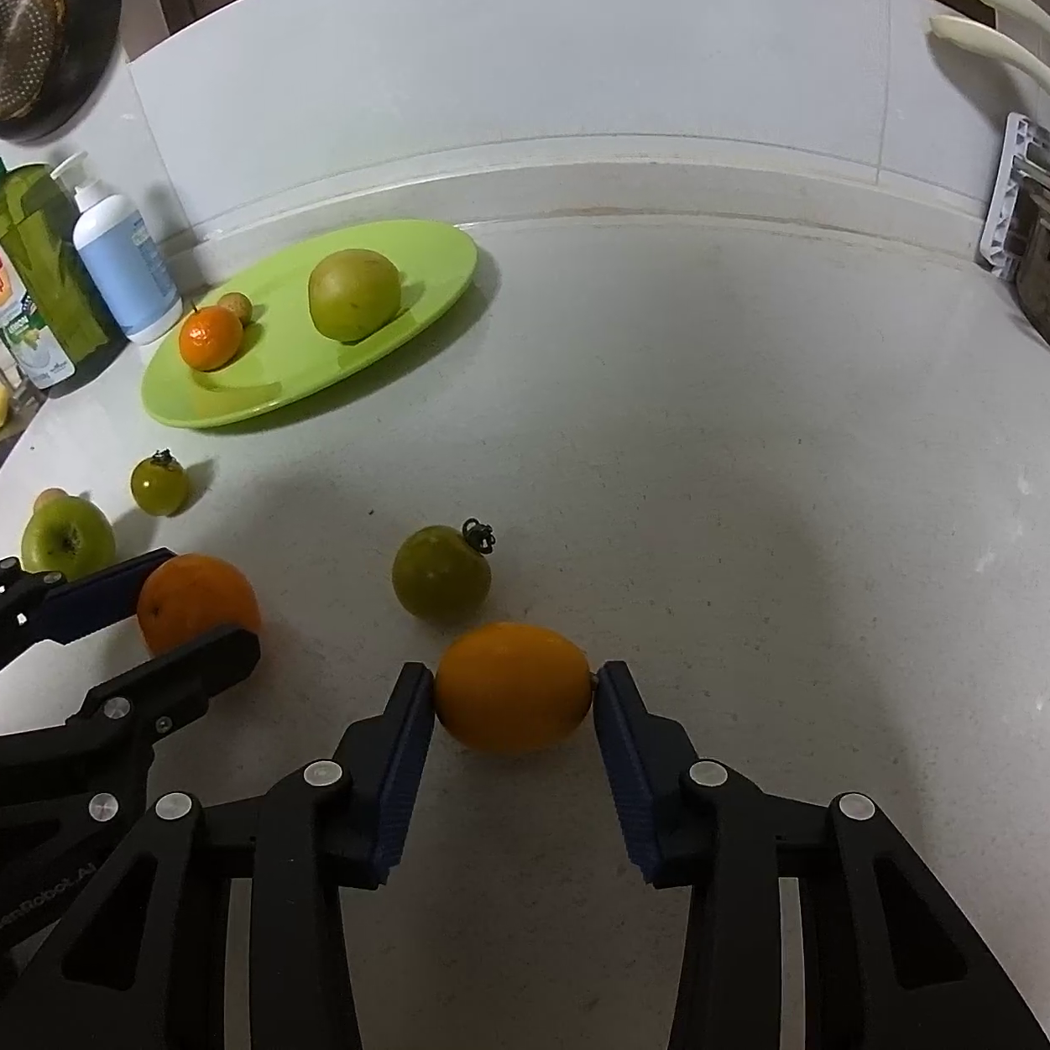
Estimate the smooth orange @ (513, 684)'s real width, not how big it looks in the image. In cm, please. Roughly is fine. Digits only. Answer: 4
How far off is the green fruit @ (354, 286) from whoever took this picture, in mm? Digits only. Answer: 218
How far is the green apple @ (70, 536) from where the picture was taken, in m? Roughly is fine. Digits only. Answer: 0.16
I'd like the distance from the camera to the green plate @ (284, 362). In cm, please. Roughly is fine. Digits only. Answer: 25
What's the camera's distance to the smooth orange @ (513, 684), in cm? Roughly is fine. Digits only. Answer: 11
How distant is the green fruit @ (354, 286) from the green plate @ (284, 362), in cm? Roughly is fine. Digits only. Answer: 7
